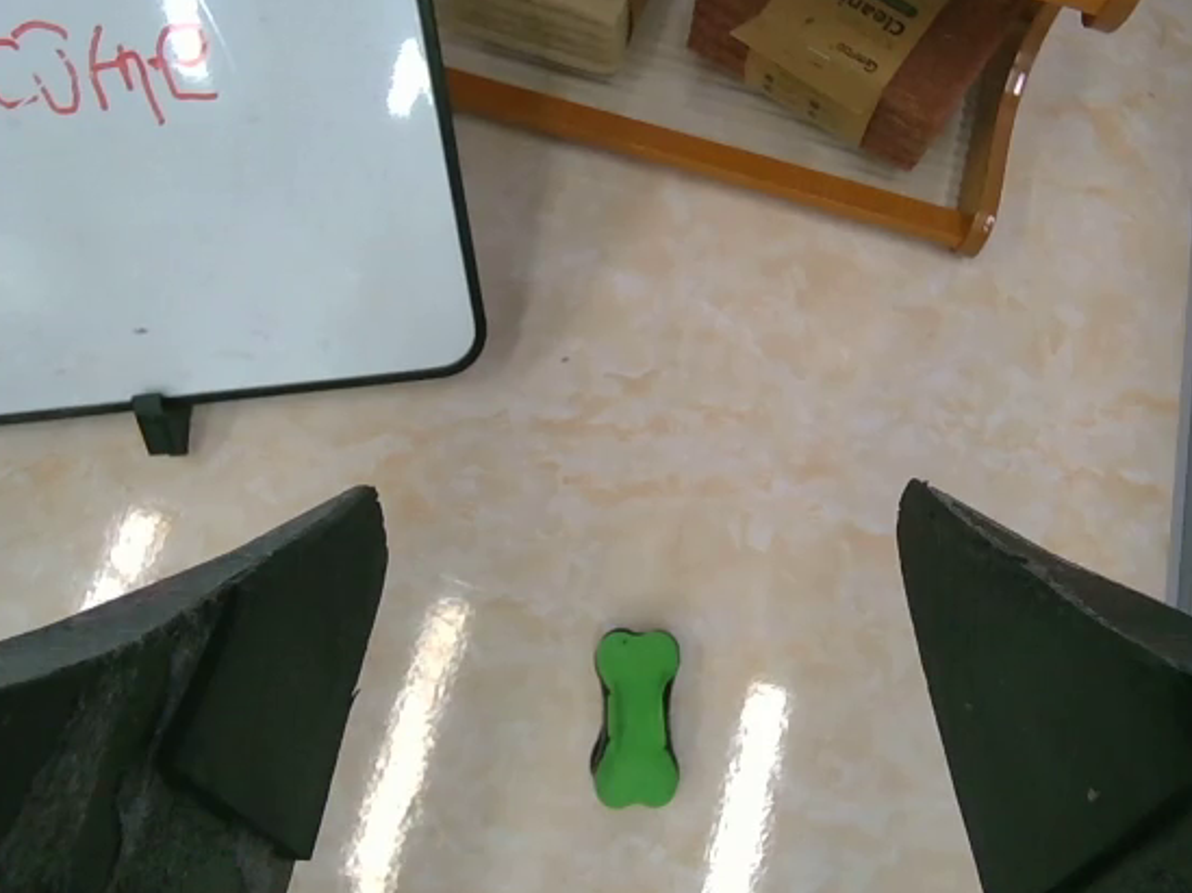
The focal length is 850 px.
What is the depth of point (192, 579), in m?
0.102
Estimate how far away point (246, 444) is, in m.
0.423
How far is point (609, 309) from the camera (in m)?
0.457
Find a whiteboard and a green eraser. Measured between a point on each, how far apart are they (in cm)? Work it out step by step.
Whiteboard: pixel (220, 196), depth ≈ 35.9 cm
Green eraser: pixel (635, 770), depth ≈ 36.8 cm
Difference across the image ≈ 30.4 cm
Depth difference = 36.8 − 35.9 = 0.9 cm
Total distance = √(difference across the image² + depth difference²) = √(30.4² + 0.9²) = 30.4 cm
